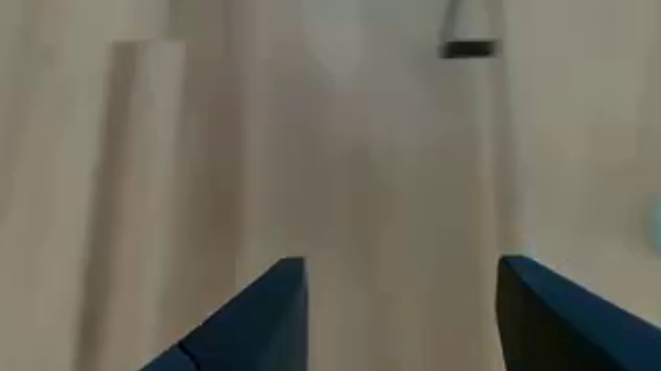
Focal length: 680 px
### Work out which of the spot at column 566, row 130 and the spot at column 480, row 176 is closer to the camera.
Comparing the spot at column 566, row 130 with the spot at column 480, row 176, the nearer to the camera is the spot at column 566, row 130.

### the spot at column 190, row 240 further from lens than the spot at column 618, row 30
Answer yes or no.
yes

### Quick one: the spot at column 530, row 30 or the spot at column 470, row 11, which is farther out from the camera?
Of the pair the spot at column 470, row 11 and the spot at column 530, row 30, the one farther out is the spot at column 470, row 11.

### How far back from the lens is the spot at column 553, row 119?
The distance from the camera to the spot at column 553, row 119 is 23.6 cm.

